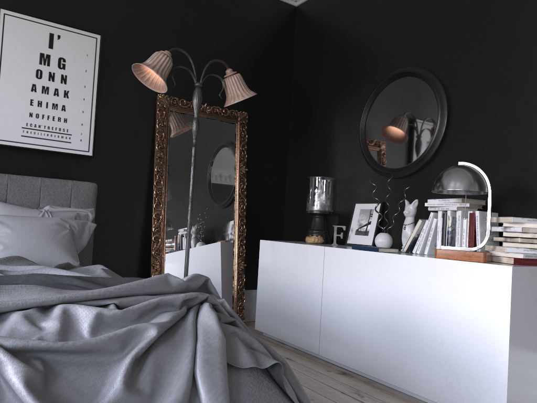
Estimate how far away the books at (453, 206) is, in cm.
318.1
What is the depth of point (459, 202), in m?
3.183
